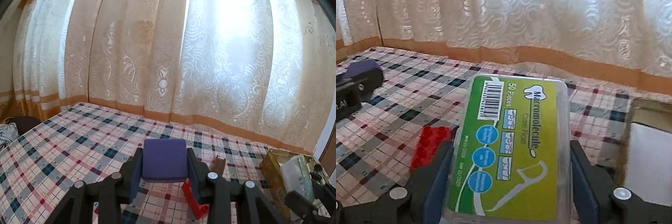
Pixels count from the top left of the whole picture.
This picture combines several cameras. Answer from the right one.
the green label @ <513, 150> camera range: 4 inches
